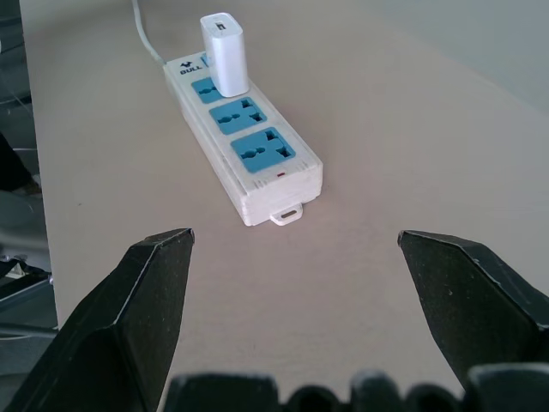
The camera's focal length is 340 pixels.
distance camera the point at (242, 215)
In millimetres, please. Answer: Approximately 224 millimetres.
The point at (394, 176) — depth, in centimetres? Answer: Approximately 26.1 centimetres.
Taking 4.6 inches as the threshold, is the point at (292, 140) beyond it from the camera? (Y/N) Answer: Y.
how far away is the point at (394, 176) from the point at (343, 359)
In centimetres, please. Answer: Approximately 14.2 centimetres.
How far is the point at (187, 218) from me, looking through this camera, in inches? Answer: Approximately 9.6 inches.
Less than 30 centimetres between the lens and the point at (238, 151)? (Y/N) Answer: Y.
